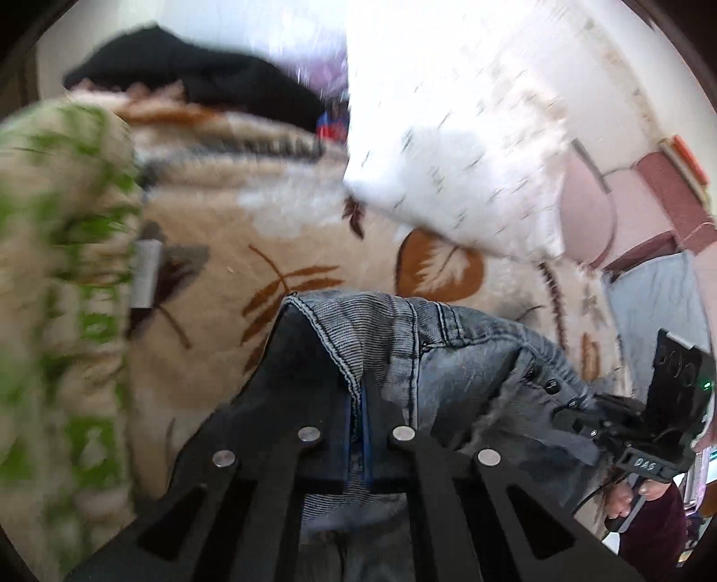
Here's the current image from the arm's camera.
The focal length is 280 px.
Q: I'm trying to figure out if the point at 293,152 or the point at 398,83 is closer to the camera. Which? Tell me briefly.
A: The point at 398,83, I think.
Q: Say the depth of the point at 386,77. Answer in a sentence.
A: It's 20.0 centimeters away.
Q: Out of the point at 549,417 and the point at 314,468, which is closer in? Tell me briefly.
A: Looks like the point at 314,468.
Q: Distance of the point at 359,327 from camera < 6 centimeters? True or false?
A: false
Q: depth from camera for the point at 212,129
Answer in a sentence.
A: It's 19.7 centimeters away.
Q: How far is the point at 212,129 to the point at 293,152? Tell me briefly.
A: Around 9.2 centimeters.
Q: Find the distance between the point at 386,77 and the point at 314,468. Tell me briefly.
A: Somewhere around 30.8 centimeters.
